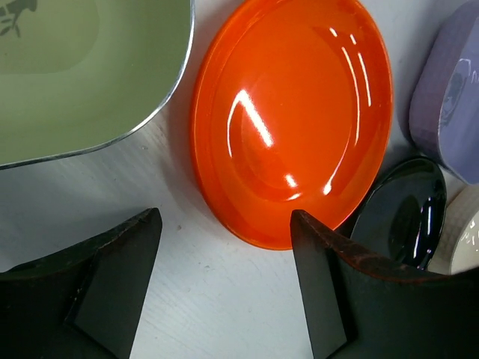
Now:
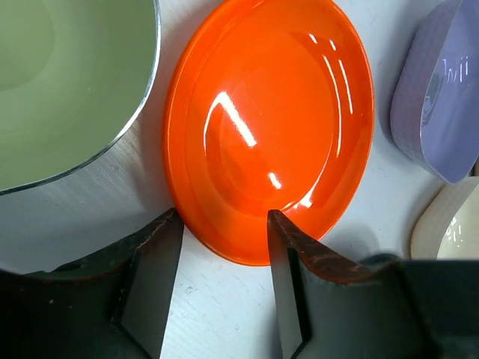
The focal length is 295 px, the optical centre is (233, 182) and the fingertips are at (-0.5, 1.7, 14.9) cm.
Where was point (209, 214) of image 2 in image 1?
[230, 198]
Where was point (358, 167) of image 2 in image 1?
[375, 161]
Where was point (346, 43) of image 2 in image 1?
[366, 36]
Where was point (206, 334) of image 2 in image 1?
[220, 314]
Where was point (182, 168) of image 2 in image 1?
[206, 153]
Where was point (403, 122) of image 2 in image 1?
[422, 120]
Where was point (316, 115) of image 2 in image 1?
[335, 107]
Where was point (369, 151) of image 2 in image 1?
[386, 145]
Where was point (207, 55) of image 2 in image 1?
[233, 48]
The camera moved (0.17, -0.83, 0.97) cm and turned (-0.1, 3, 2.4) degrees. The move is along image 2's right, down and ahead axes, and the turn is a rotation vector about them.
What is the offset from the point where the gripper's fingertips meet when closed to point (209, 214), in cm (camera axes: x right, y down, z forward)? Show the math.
In image 1: (230, 198)
Lens distortion: small
Corrected for the turn = (230, 198) rotated by (0.1, -3, -2.4) degrees = (215, 198)
Disparity in y = 198 − 214 = -16 px
Pixels from centre = 198 − 182 = 16 px
Depth = (focal length × move down − pixels from centre × move ahead) / disparity = (295 × (-0.83) − 16 × 0.97) / (-16) = (-244.85 − 15.52) / (-16) = -260.37 / (-16) = 16.3 cm
Right of the camera = (x − centre x) × depth / focal length = (209 − 233) × 16.3 / 295 = -1.3 cm
Down from the camera = (y − centre y) × depth / focal length = (214 − 182) × 16.3 / 295 = 1.8 cm
From the fingertips = (right, down, depth) − fingertips = (-1.3, 1.8, 16.3) − (-0.5, 1.7, 14.9) = (-0.8, 0.1, 1.4) cm
Between the fingers? maybe
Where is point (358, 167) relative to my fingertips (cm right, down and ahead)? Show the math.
In image 1: (375, 161)
Lens distortion: small
Corrected for the turn = (375, 161) rotated by (0.1, -3, -2.4) degrees = (355, 156)
Disparity in y = 156 − 167 = -11 px
Pixels from centre = 156 − 182 = -26 px
Depth = (focal length × move down − pixels from centre × move ahead) / disparity = (295 × (-0.83) − (-26) × 0.97) / (-11) = (-244.85 − (-25.22)) / (-11) = -219.63 / (-11) = 20.0 cm
Right of the camera = (x − centre x) × depth / focal length = (358 − 233) × 20.0 / 295 = 8.5 cm
Down from the camera = (y − centre y) × depth / focal length = (167 − 182) × 20.0 / 295 = -1.0 cm
From the fingertips = (right, down, depth) − fingertips = (8.5, -1.0, 20.0) − (-0.5, 1.7, 14.9) = (9.0, -2.7, 5.1) cm
Between the fingers? no
